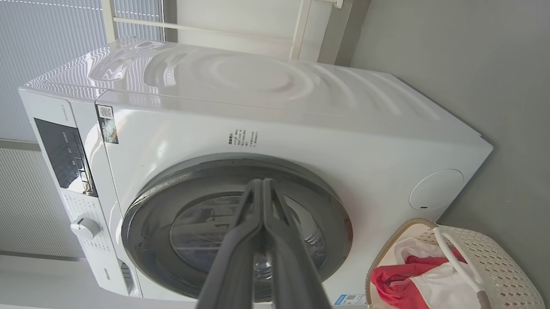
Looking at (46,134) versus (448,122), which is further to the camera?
(448,122)

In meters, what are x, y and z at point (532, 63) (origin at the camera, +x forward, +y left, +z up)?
(0.450, -0.441, 0.155)

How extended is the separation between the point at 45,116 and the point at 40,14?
113.1cm

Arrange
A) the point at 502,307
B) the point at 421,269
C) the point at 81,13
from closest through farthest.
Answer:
the point at 502,307
the point at 421,269
the point at 81,13

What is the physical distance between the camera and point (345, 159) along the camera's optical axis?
0.459m

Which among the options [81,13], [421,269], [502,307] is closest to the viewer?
[502,307]

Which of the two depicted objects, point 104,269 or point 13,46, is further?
point 13,46

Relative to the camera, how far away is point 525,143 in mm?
448

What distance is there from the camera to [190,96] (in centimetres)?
43.6

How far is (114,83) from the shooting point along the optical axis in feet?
1.444

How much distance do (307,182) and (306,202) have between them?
0.181ft

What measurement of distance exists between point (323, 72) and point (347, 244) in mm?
455

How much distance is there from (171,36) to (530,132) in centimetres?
130.8

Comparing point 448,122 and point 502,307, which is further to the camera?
point 448,122

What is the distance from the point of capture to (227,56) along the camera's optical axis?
2.275ft

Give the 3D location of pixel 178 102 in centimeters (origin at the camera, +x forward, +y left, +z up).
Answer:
(41.4, 16.1, 8.8)

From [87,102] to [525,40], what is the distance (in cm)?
74.8

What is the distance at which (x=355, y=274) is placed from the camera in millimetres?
677

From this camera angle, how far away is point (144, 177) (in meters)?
0.447

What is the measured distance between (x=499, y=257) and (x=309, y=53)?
116.9 centimetres

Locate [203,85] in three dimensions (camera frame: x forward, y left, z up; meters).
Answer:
(0.495, 0.143, 0.137)

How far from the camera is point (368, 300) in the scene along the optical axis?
597 millimetres

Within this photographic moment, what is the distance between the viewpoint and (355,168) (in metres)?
0.471
